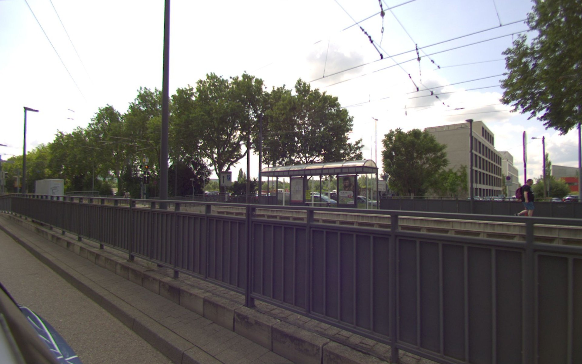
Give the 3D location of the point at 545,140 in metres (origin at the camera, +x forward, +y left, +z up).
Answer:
(36.27, -31.07, 4.72)

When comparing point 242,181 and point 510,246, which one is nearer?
point 510,246

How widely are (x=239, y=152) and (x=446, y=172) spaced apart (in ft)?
137

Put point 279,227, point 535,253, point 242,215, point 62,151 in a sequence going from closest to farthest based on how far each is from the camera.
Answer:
point 535,253, point 279,227, point 242,215, point 62,151

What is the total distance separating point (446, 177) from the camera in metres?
60.7

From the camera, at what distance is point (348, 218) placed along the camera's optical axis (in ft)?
47.1

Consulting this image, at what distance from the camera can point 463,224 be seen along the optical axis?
1115 centimetres

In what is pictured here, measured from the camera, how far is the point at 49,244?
25.3 ft

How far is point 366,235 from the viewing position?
499 inches

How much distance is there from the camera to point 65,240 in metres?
7.04

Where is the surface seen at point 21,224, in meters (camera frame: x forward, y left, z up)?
(10.98, 9.63, -1.55)

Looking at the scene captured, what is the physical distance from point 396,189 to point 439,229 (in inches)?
1155

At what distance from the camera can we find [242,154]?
47.4m

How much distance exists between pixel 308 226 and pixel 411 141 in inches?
969

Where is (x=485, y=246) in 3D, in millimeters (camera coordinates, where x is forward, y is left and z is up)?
(9911, -6510, -2070)

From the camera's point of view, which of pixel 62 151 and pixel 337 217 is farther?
pixel 62 151

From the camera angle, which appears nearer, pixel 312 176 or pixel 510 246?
pixel 510 246

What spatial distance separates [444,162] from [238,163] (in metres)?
26.9

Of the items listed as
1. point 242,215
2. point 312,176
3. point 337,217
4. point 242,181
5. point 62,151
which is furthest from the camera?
point 62,151

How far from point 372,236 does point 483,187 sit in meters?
70.5

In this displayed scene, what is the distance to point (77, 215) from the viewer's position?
22.0 ft

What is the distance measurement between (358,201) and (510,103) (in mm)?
13213

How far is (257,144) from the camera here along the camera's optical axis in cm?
4204
